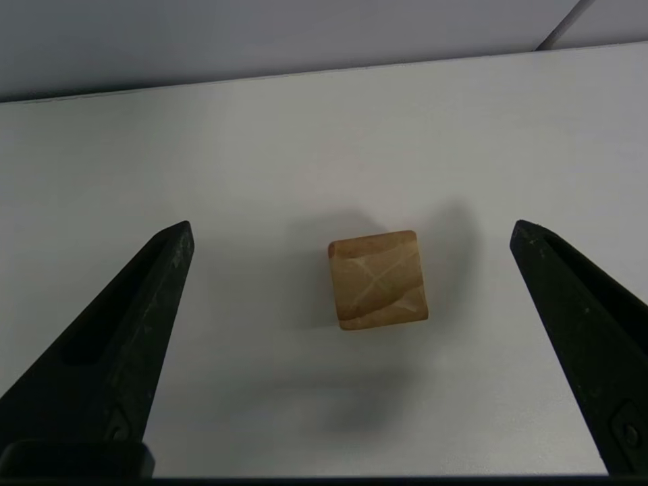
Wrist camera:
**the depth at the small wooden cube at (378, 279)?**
0.126 m.

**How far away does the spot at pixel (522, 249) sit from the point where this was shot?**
0.122 m.

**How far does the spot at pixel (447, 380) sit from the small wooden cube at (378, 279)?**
0.052 m.

